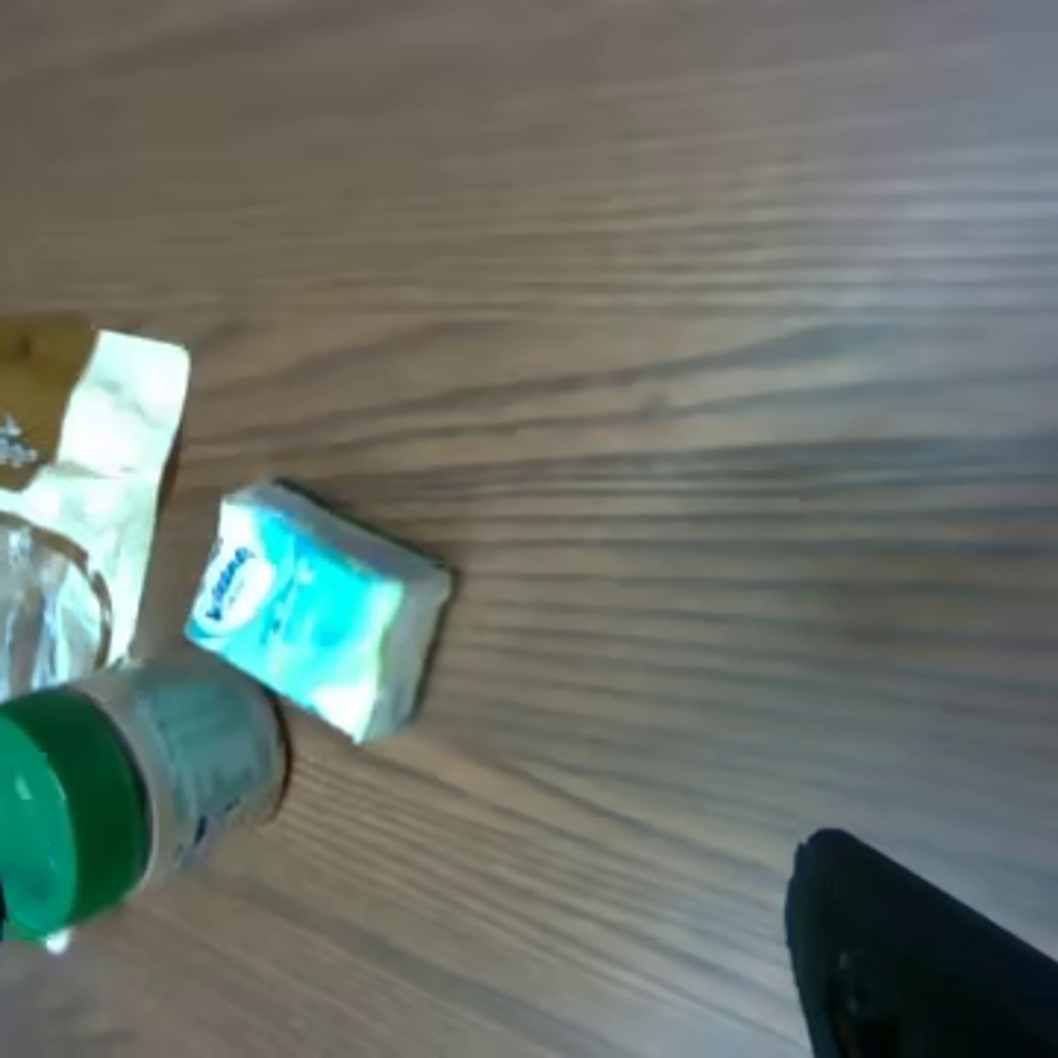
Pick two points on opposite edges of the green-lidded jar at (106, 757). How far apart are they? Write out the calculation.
Physical size ~ 6.1 cm
Opposite edges: (73, 686), (162, 878)
Apparent size = sqrt((162 - 73)**2 + (878 - 686)**2) = 212 px
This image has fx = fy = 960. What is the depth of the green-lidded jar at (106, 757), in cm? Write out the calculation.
Distance = focal length * physical size / apparent size = 960 * 6.1 / 212 = 27.6 cm
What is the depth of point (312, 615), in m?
0.257
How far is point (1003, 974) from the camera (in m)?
0.068
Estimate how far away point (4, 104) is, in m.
0.365
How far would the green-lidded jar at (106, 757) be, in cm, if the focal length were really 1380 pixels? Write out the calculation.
Distance = focal length * physical size / apparent size = 1380 * 6.1 / 212 = 39.7 cm
